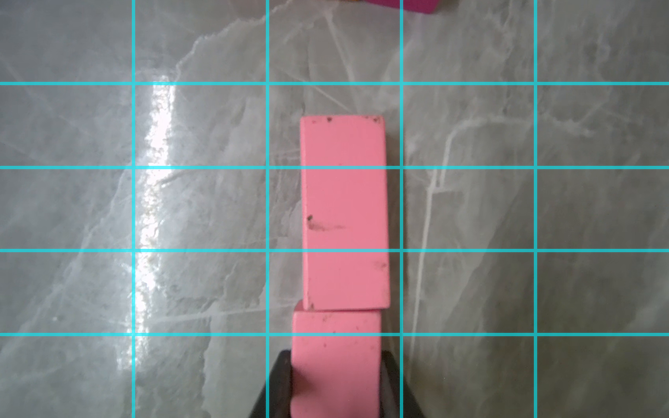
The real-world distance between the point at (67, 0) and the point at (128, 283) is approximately 102mm.
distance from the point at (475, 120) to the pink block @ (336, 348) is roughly 96mm
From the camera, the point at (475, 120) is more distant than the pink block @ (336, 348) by 23mm.
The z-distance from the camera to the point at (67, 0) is 103mm.
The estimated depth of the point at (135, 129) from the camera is 101mm.
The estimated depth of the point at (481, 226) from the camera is 104mm.
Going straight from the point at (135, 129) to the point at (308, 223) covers 76mm.
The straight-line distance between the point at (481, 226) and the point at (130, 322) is 136mm.
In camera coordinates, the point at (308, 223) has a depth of 86mm.
